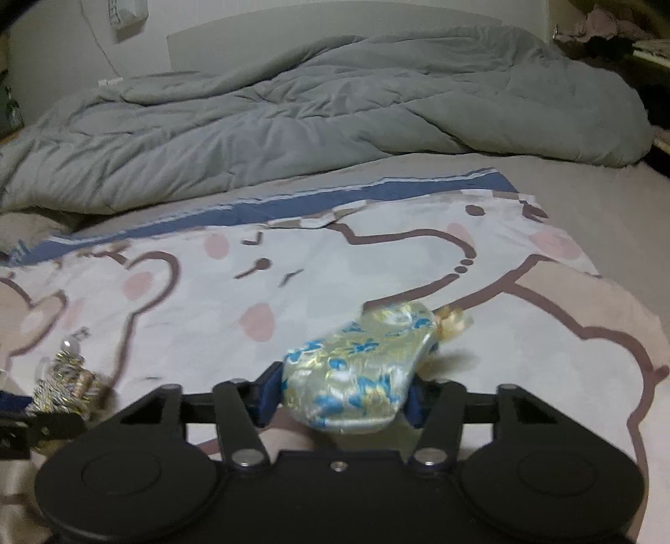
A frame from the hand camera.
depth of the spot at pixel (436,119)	49.1 centimeters
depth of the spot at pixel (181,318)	25.9 centimeters
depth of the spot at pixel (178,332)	24.8 centimeters
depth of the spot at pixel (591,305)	20.5 centimeters
